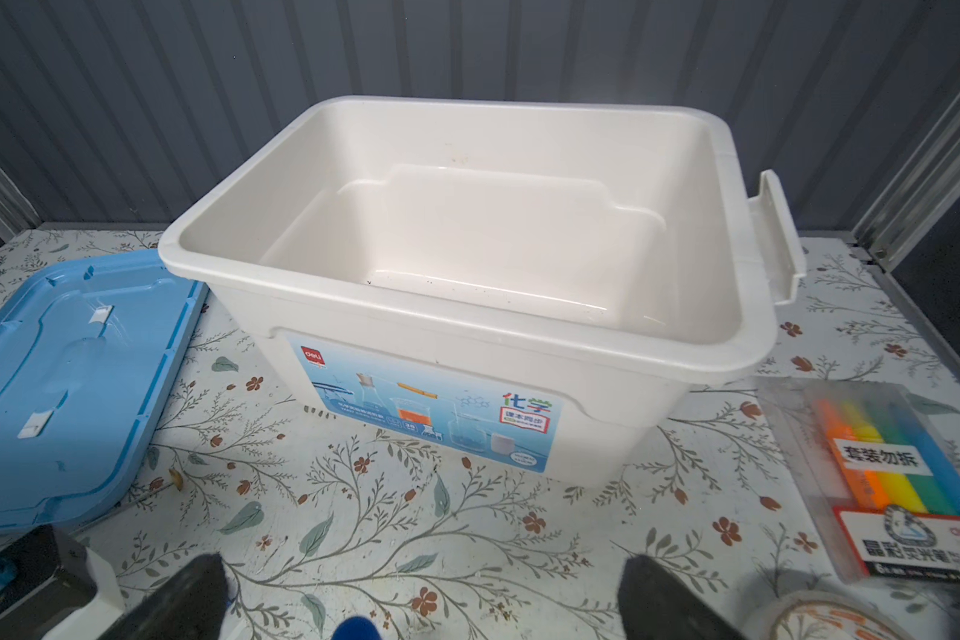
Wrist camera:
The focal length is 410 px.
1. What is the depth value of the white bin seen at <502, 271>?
I'd say 16.6in.
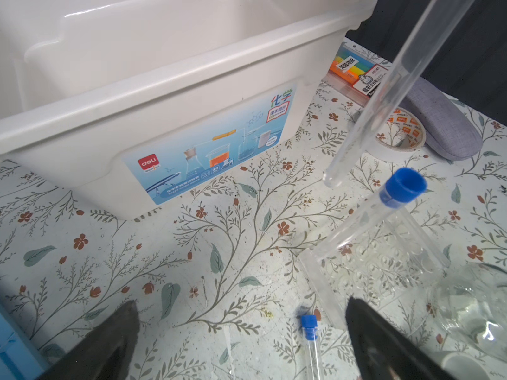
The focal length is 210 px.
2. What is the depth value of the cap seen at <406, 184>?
I'd say 4.4in.
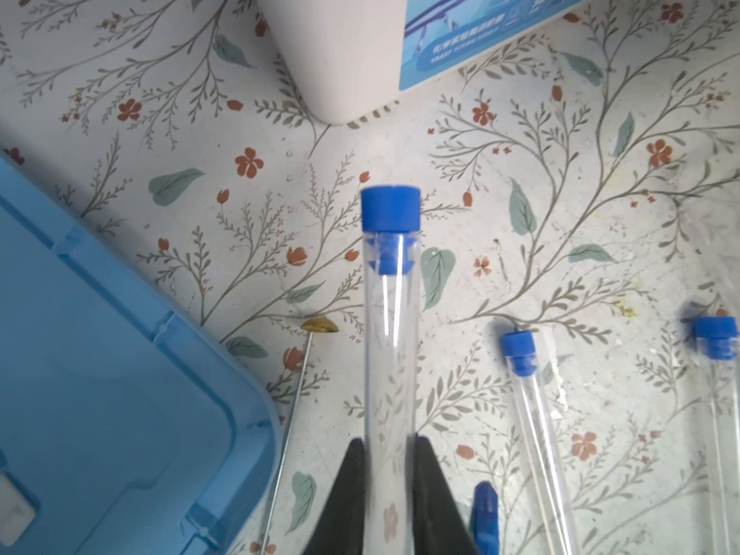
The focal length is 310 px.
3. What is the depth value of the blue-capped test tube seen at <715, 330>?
I'd say 6.3in.
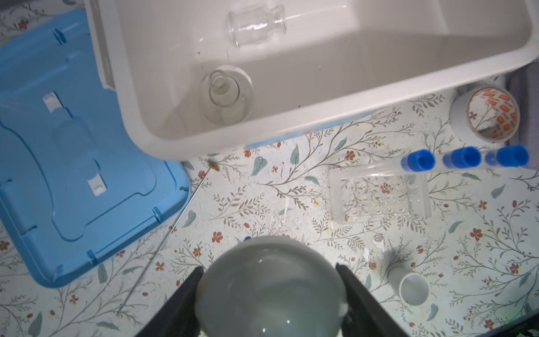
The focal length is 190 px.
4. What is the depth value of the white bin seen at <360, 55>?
I'd say 12.5in.
